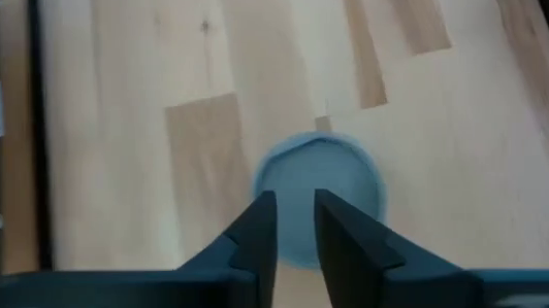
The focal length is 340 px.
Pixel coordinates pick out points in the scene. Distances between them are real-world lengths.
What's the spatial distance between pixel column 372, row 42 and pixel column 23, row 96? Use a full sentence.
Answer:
The direct distance between pixel column 372, row 42 and pixel column 23, row 96 works out to 8.7 inches.
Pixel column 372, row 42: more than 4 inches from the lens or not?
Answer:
yes
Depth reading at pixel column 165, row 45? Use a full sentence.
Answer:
The camera's distance to pixel column 165, row 45 comes out to 8.2 inches.
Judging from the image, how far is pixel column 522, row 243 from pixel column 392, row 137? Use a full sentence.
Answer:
A string stretched from pixel column 522, row 243 to pixel column 392, row 137 would measure 3.2 inches.
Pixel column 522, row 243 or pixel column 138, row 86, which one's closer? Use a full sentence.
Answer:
Of pixel column 138, row 86 and pixel column 522, row 243, the one in front from the camera's view is pixel column 522, row 243.
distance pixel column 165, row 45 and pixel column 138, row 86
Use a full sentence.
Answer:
Pixel column 165, row 45 and pixel column 138, row 86 sit about 1.2 inches from each other.
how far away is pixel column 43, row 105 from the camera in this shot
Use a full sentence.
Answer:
Pixel column 43, row 105 is at a depth of 8.3 inches.
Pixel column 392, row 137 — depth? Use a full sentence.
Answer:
In camera coordinates, pixel column 392, row 137 has a depth of 7.3 inches.
